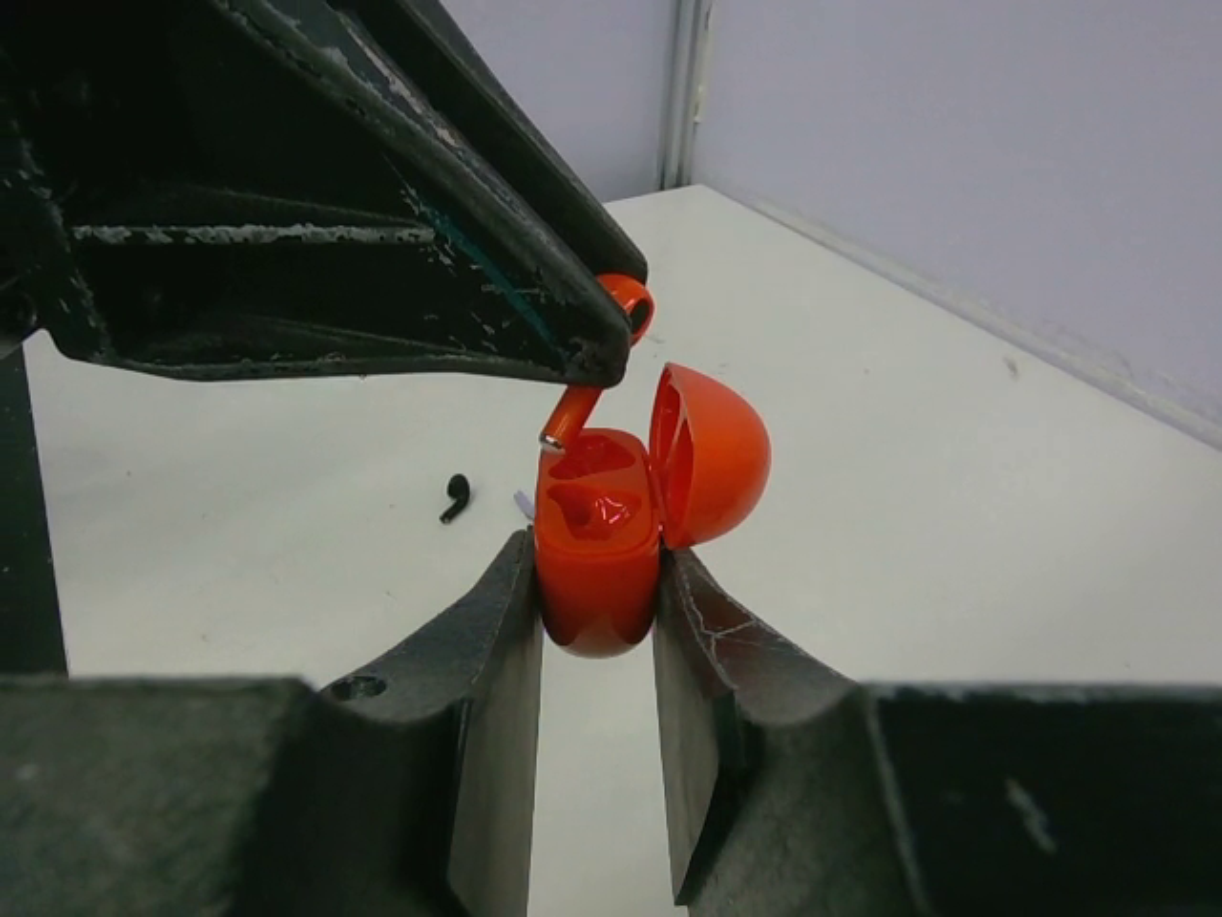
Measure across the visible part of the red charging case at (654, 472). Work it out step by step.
Real span ~ 4.6 cm
Edge pixels: (544, 602), (726, 388)
Span in pixels = sqrt((726 - 544)**2 + (602 - 388)**2) = 281 px
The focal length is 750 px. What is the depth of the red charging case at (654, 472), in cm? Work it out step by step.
Depth = focal length * real span / span in pixels = 750 * 4.6 / 281 = 12.3 cm
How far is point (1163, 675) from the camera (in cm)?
38.0
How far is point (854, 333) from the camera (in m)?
0.638
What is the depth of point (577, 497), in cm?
12.9
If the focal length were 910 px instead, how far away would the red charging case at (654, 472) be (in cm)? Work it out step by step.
Depth = focal length * real span / span in pixels = 910 * 4.6 / 281 = 14.9 cm
